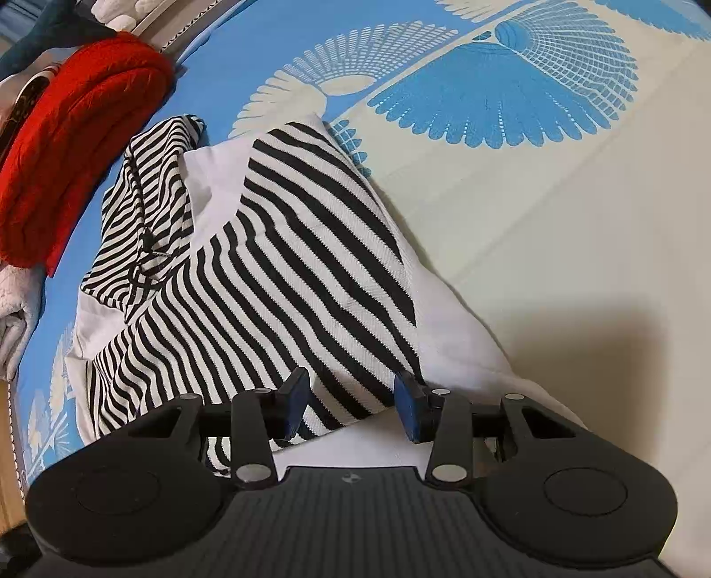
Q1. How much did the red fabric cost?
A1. The photo gives no way to tell what the red fabric cost.

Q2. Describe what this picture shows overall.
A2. A black-and-white striped piece of fabric with white parts lies on a blue and cream patterned cloth. More textiles are piled at the upper left, including a bright red one. A black two-fingered gripper reaches in from the bottom of the view.

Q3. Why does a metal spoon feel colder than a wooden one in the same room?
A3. Metal conducts heat away from your hand faster than wood does.

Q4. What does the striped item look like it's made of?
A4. Soft fabric, possibly a knit.

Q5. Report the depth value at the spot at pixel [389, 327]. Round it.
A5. About 17 cm.

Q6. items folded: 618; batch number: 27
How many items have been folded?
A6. 618 items have been folded.

